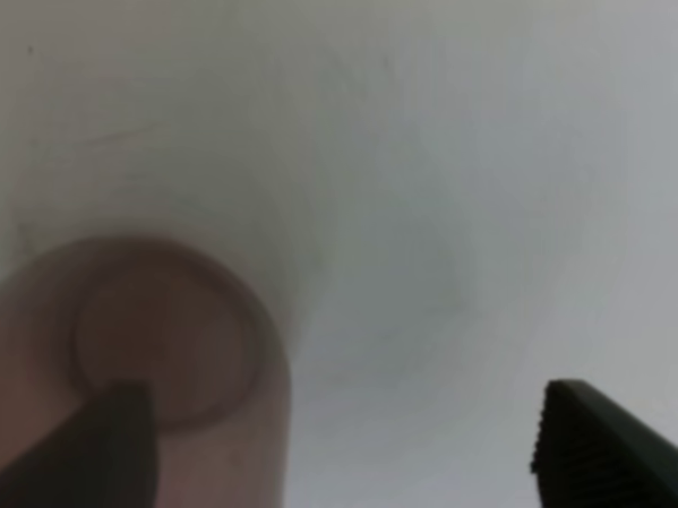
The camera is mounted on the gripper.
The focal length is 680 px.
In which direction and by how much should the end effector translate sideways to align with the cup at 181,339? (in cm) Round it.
4 centimetres to the left
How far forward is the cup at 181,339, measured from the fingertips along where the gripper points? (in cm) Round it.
Approximately 4 centimetres
